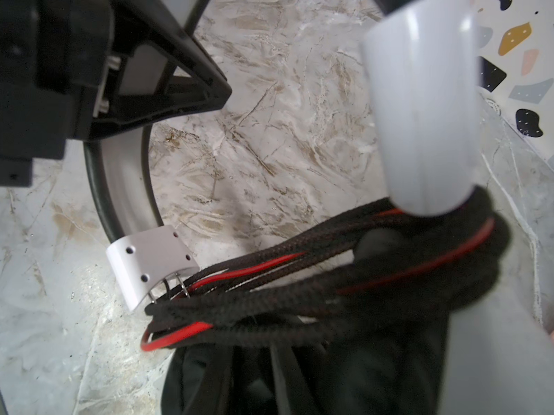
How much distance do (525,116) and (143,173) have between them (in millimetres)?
570

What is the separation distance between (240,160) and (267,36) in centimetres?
20.7

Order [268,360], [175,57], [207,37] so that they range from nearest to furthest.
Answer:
[268,360] → [175,57] → [207,37]

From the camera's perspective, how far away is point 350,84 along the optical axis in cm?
36.7

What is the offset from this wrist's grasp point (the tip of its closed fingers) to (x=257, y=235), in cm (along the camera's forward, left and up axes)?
(18.0, 1.3, 1.9)

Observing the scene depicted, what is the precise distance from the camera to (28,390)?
0.628 feet

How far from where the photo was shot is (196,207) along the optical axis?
26.7 centimetres

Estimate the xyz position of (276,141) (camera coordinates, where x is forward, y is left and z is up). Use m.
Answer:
(0.313, 0.002, 0.083)

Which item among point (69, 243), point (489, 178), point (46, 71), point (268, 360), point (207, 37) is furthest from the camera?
point (489, 178)

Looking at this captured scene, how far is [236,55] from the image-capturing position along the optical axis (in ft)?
1.112

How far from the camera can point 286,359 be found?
0.245ft

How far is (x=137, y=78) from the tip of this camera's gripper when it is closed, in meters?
0.119

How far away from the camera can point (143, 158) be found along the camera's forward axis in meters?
0.138

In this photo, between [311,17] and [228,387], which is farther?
[311,17]

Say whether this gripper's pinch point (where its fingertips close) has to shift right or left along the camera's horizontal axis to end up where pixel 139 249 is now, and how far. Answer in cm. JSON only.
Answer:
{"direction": "left", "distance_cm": 6.0}

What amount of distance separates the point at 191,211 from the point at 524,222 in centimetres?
44.8

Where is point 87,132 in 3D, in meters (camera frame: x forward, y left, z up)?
(0.095, 0.084, 0.031)

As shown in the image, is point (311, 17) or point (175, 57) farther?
point (311, 17)

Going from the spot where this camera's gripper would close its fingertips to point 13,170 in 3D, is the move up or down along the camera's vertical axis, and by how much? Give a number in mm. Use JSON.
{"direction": "up", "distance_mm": 61}

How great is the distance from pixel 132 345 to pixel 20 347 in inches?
4.00

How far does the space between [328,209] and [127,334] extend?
25.6 cm

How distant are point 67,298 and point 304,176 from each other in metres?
0.290

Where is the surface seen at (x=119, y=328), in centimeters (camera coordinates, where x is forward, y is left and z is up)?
(21.9, 15.8, -11.4)

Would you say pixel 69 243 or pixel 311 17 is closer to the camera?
pixel 69 243

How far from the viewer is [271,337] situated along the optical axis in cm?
7.5

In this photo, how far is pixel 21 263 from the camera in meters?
0.214

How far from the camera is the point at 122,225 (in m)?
0.124
